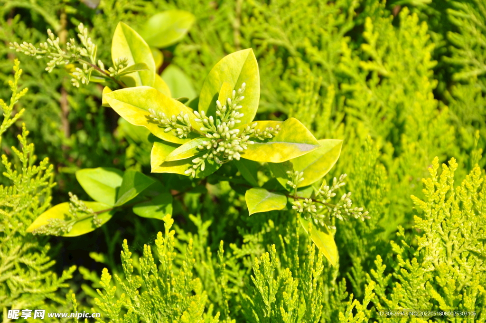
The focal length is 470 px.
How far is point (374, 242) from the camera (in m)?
0.298
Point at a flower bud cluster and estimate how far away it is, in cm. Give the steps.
Location: (65, 55)
Edge pixels: (11, 42), (103, 64)
Apparent span = √((103 − 11)² + (64 − 42)²) = 95 px
True span ≈ 4.9 cm
Distance = focal length × true span / apparent span = 470 × 4.9 / 95 = 24.2 cm
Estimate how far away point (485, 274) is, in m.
0.260
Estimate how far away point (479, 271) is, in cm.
26.1
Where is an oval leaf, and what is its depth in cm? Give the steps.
Location: (141, 107)
Edge pixels: (104, 94), (198, 135)
Apparent span = √((198 − 104)² + (135 − 94)²) = 103 px
True span ≈ 5.1 cm
Distance = focal length × true span / apparent span = 470 × 5.1 / 103 = 23.3 cm
